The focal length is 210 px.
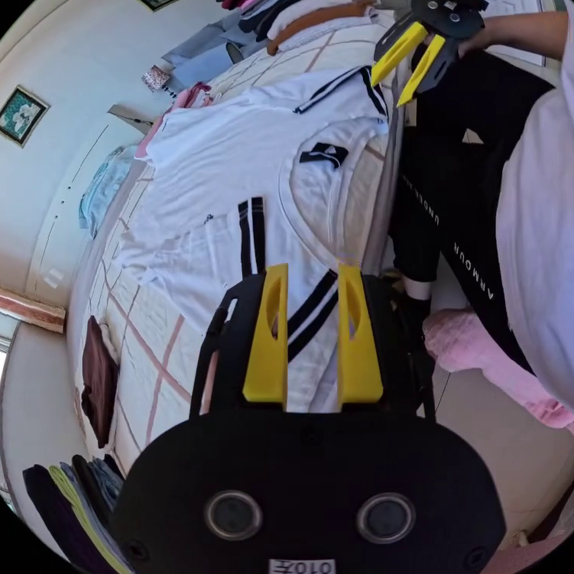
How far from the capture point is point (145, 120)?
5.206 ft

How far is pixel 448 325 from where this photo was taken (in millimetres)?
364

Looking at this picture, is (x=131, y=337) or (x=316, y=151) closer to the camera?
(x=316, y=151)

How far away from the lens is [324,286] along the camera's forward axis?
0.239 m

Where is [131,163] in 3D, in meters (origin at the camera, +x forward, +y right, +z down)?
(1.322, -1.304, -0.969)

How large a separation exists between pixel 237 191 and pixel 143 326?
0.951 feet

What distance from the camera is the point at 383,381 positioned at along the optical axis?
6.4cm

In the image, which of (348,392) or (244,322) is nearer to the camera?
(348,392)

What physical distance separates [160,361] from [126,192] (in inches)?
45.85

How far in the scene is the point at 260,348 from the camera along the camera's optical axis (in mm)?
79

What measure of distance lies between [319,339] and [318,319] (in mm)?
25

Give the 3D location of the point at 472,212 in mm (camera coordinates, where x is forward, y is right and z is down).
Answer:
(207, 247, -95)

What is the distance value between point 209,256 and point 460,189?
0.369m

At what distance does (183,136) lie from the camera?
0.486 meters

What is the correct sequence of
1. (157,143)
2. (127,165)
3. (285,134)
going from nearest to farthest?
(285,134), (157,143), (127,165)

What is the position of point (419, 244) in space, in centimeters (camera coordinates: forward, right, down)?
(43.4, 30.9, -9.6)

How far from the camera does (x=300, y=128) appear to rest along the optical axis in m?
0.267

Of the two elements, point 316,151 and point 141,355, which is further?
point 141,355

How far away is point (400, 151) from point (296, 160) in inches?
9.96

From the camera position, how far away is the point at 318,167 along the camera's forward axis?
248mm

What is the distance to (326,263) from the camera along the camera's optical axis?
0.788 ft

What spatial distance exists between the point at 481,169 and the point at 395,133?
184 mm

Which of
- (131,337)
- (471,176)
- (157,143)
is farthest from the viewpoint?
(157,143)
